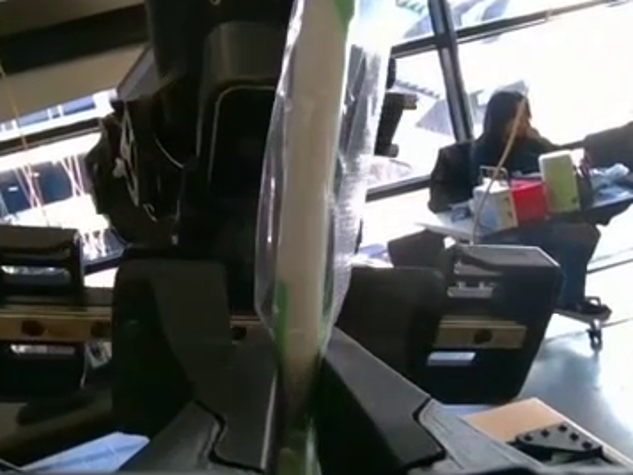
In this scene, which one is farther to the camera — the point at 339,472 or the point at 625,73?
the point at 625,73

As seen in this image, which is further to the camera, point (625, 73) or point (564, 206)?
point (625, 73)

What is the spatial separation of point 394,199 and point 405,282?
3487mm

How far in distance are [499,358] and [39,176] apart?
351.5 cm

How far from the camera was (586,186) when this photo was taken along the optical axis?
2263 mm

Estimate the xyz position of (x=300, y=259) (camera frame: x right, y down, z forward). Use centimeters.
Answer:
(-0.3, 0.3, 9.0)

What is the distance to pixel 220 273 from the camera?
15.6 centimetres

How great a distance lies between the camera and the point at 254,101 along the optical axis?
0.17 m

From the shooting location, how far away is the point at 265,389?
0.08 m

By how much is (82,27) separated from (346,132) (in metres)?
3.57

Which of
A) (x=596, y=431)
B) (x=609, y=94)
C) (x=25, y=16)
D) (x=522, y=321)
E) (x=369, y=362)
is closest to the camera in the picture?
(x=369, y=362)

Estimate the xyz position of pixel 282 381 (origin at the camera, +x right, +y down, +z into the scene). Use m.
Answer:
(-0.006, 0.023, 0.090)

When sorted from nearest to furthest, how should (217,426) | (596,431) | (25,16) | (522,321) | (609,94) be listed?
1. (217,426)
2. (522,321)
3. (596,431)
4. (25,16)
5. (609,94)

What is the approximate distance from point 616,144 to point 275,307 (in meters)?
2.80

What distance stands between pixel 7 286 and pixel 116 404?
0.157 ft

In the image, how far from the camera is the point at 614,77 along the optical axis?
12.430 ft

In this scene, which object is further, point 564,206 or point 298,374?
point 564,206

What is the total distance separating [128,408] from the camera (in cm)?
16.0

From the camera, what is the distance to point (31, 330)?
0.537 ft

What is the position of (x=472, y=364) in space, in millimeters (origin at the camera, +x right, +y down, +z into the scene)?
(52, 43, 200)

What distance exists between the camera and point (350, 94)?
91 millimetres

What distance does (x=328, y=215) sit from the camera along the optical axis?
0.297ft

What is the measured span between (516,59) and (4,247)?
12.851 ft
